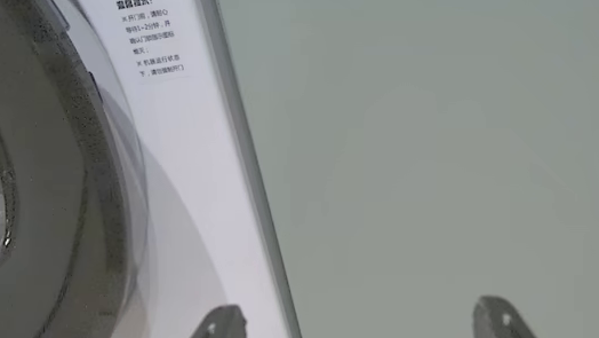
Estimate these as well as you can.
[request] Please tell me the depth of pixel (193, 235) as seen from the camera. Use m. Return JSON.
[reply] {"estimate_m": 0.438}
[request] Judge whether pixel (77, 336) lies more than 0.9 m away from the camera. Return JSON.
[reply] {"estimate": false}
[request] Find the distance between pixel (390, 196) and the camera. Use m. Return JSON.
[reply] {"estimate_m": 0.412}
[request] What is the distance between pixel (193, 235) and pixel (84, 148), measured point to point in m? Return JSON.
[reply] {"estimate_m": 0.109}
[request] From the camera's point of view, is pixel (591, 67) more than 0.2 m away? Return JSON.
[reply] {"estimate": true}
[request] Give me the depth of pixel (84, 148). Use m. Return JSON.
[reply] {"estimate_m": 0.365}
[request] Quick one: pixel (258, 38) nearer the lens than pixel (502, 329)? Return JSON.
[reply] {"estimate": false}
